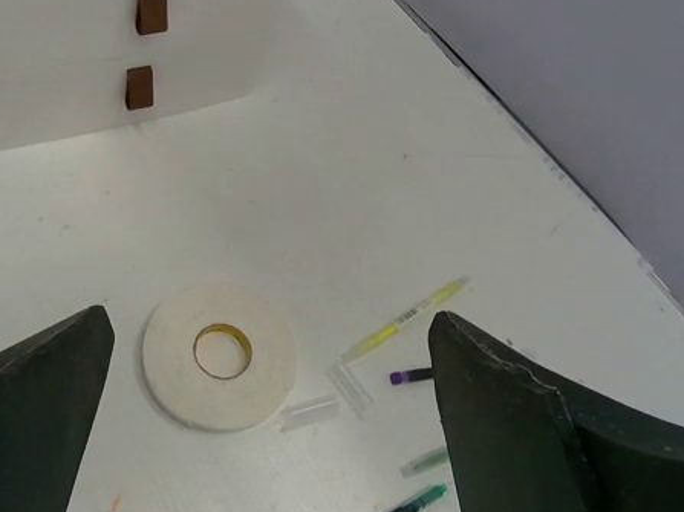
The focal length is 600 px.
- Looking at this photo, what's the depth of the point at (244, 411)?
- 15.7 inches
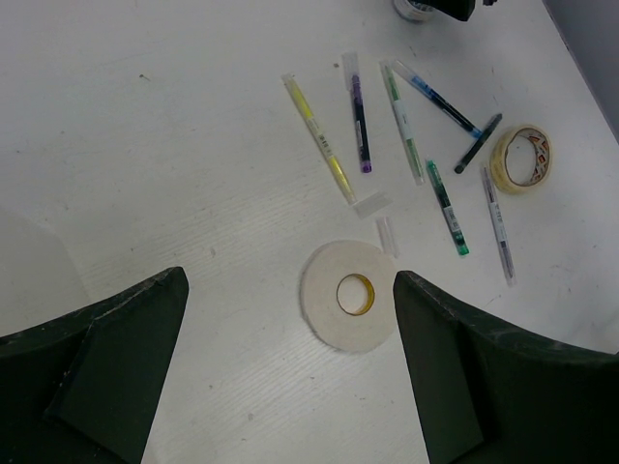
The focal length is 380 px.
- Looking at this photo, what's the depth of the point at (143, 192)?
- 13.4 inches
